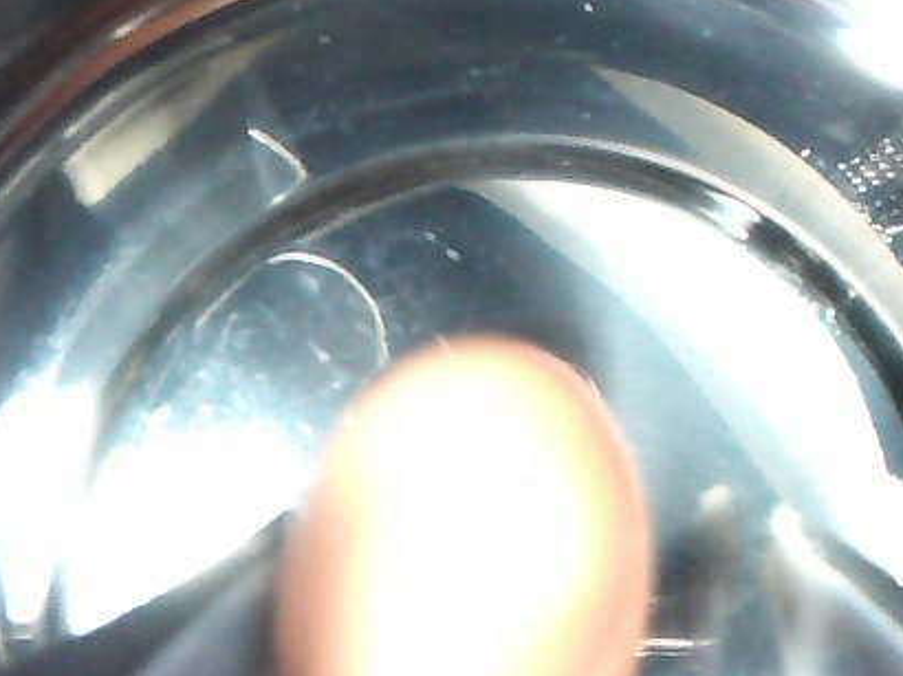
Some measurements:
gripper tip distance to the egg near (463, 582): 1.3 inches.
